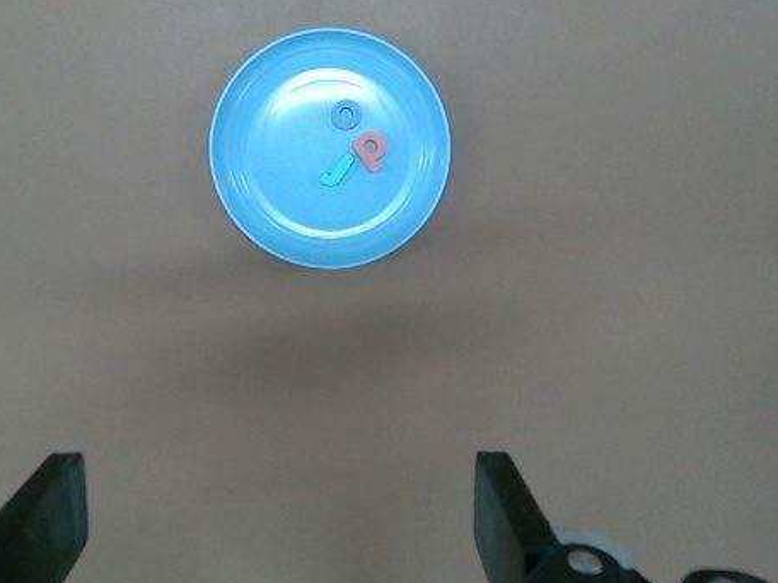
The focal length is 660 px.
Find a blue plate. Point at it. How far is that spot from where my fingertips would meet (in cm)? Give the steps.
Where the fingertips would meet: pixel (282, 466), depth ≈ 16.4 cm
Blue plate: pixel (328, 133), depth ≈ 55.7 cm
Forward = object depth - fingertip depth = 55.7 - 16.4 = 39.3 cm
Right of the fingertips ≈ 1.4 cm
Down from the fingertips ≈ -13.2 cm
Straight-line distance = √(forward² + right² + down²) = √(39.3² + 1.4² + (-13.2)²) = 41.5 cm
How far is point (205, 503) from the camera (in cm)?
61.8
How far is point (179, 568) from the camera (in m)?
0.63
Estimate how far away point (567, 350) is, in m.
0.59
